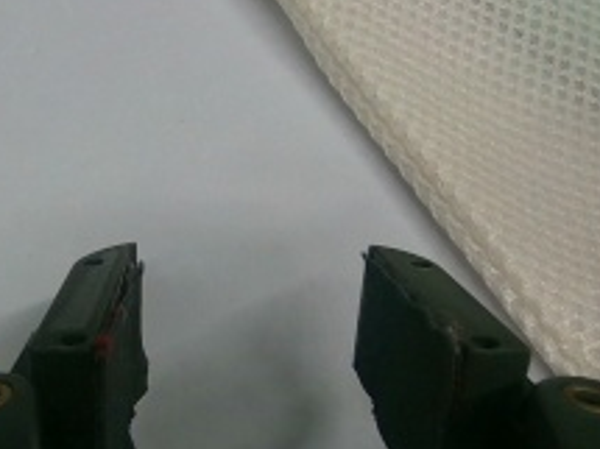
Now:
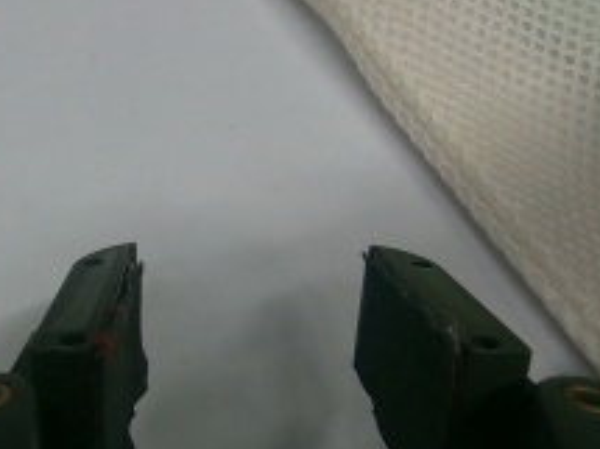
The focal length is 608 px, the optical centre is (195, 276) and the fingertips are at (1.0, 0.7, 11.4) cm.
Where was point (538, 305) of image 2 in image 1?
[497, 306]
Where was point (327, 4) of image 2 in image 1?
out of view
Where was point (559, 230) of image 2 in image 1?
[515, 226]
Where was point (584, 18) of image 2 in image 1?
out of view
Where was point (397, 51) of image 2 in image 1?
[343, 26]
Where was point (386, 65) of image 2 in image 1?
[332, 41]
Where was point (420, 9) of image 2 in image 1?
out of view
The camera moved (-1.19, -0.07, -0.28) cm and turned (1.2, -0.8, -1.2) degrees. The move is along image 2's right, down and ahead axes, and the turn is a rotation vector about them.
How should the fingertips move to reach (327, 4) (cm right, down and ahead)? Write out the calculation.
Same point in image 1: out of view, so can't triangulate
Estimated depth: about 17.0 cm
Right of the camera = (x - centre x) * depth / focal length = (327 - 195) * 17.0 / 608 = 3.7 cm
Down from the camera = (y - centre y) * depth / focal length = (4 - 276) * 17.0 / 608 = -7.6 cm
From the fingertips = (right, down, depth) - fingertips = (3.7, -7.6, 17.0) - (1.0, 0.7, 11.4) = (2.7, -8.3, 5.6) cm
Would the fingertips close on that exact spot? no
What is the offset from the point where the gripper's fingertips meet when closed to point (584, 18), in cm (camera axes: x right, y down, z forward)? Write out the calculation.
Same point in image 1: out of view, so can't triangulate
Estimated depth: about 17.4 cm
Right of the camera: about 11.3 cm
Down from the camera: about -7.5 cm
From the fingertips = (right, down, depth) - fingertips = (11.3, -7.5, 17.4) - (1.0, 0.7, 11.4) = (10.3, -8.2, 6.0) cm
Would the fingertips close on that exact spot? no
